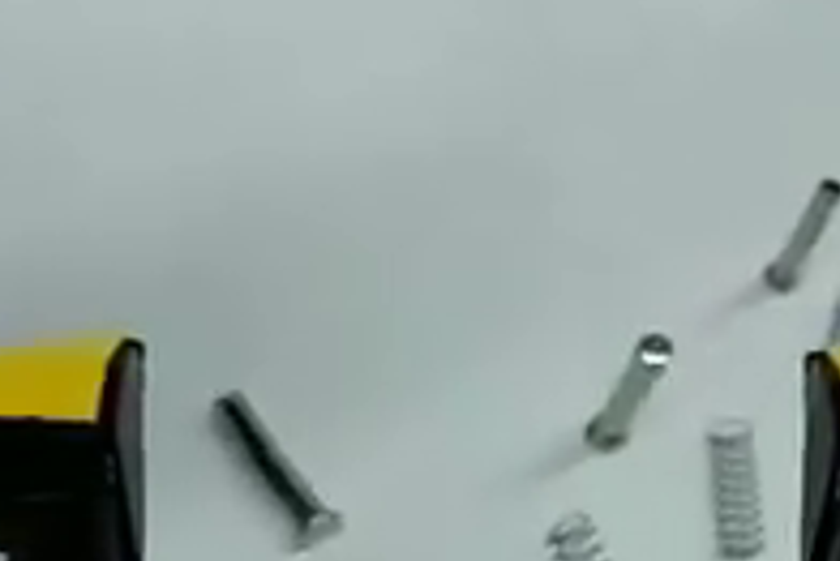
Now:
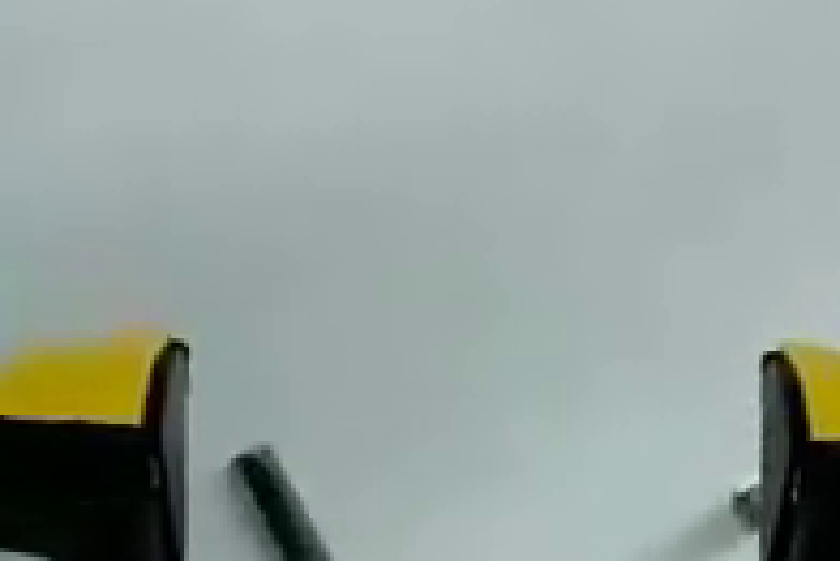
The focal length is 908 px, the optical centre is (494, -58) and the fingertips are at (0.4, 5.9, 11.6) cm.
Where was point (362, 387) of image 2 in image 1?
[308, 351]
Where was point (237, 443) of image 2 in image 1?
[212, 393]
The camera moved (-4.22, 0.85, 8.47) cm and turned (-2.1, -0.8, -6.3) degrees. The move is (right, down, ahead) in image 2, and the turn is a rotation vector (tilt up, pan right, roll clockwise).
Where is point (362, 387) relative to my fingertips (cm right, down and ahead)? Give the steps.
Match in image 1: (308, 351)
Lens distortion: large, but it mostly cancels out here
Corrected for the turn = (308, 351) rotated by (2.1, 0.8, 6.3) degrees = (283, 289)
Parallax in y = 289 - 387 = -98 px
Pixels from centre = 289 - (-58) = 347 px
Depth = (focal length * move down - pixels from centre * move ahead) / parallax = (908 * 0.85 - 347 * 8.47) / (-98) = (771.8 - 2939.09) / (-98) = -2167.29 / (-98) = 22.1 cm
Right of the camera ~ -3.6 cm
Down from the camera ~ 12.0 cm
Offset = (right, down, depth) - fingertips = (-3.6, 12.0, 22.1) - (0.4, 5.9, 11.6) = (-4.0, 6.1, 10.5) cm
Would the fingertips close on that exact spot? no
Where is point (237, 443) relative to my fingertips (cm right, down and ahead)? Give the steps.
Match in image 1: (212, 393)
Lens distortion: large, but it mostly cancels out here
Corrected for the turn = (212, 393) rotated by (2.1, 0.8, 6.3) degrees = (185, 318)
Parallax in y = 318 - 443 = -125 px
Pixels from centre = 318 - (-58) = 376 px
Depth = (focal length * move down - pixels from centre * move ahead) / parallax = (908 * 0.85 - 376 * 8.47) / (-125) = (771.8 - 3184.72) / (-125) = -2412.92 / (-125) = 19.3 cm
Right of the camera ~ -6.3 cm
Down from the camera ~ 12.4 cm
Offset = (right, down, depth) - fingertips = (-6.3, 12.4, 19.3) - (0.4, 5.9, 11.6) = (-6.7, 6.5, 7.7) cm
Would the fingertips close on that exact spot? no
